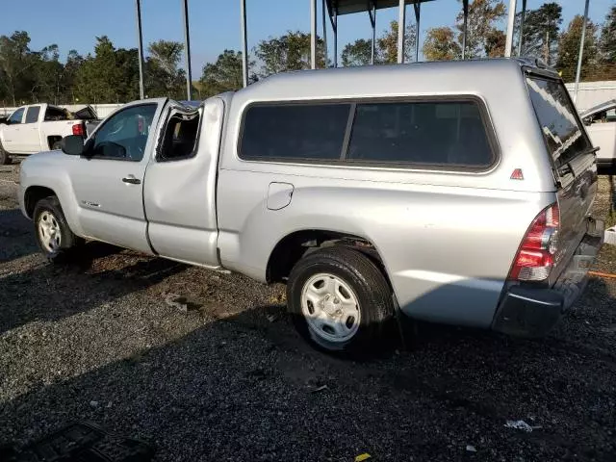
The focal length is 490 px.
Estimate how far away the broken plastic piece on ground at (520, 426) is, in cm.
278.1
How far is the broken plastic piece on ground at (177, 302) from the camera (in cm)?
455.5
